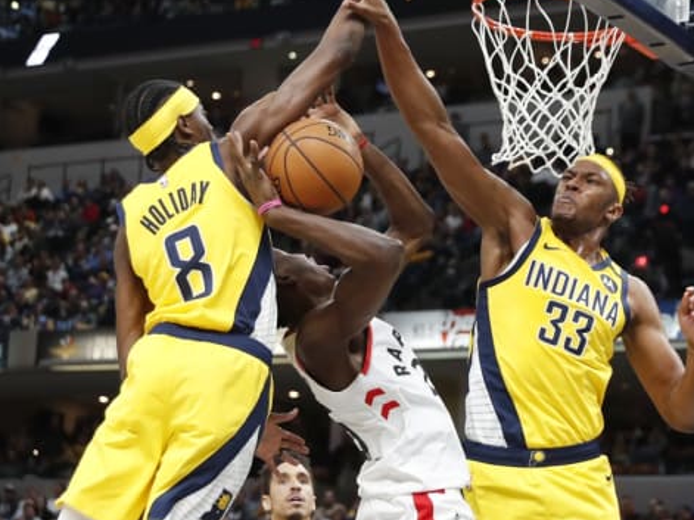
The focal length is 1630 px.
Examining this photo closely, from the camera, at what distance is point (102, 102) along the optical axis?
3203 centimetres

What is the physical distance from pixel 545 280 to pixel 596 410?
49 centimetres

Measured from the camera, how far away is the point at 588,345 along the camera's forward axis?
568cm

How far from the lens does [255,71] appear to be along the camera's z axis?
93.4 ft

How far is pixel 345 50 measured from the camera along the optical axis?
16.6 ft

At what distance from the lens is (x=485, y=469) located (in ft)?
18.3

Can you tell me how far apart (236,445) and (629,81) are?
2016cm

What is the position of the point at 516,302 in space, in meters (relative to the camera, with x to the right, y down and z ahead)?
(0.60, 0.15, 5.72)

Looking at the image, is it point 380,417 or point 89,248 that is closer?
point 380,417

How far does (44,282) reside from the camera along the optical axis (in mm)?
25283

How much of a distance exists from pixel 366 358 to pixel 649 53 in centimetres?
213

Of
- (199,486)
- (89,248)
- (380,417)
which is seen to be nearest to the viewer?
(199,486)

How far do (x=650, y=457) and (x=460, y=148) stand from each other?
13558mm

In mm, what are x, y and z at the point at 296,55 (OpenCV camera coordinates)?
(-840, -3435, 27351)

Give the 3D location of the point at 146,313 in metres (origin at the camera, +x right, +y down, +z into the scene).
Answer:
(-0.61, 0.16, 4.97)

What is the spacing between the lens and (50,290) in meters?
24.9

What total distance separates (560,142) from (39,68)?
2295 centimetres

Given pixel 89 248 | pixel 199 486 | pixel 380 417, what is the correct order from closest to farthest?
pixel 199 486 < pixel 380 417 < pixel 89 248

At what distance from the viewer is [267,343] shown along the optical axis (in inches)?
186

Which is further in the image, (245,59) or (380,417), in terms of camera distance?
(245,59)

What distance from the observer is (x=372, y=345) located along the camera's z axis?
17.7 ft

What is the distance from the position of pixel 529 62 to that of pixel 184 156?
12.2ft

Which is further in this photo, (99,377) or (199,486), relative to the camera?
(99,377)
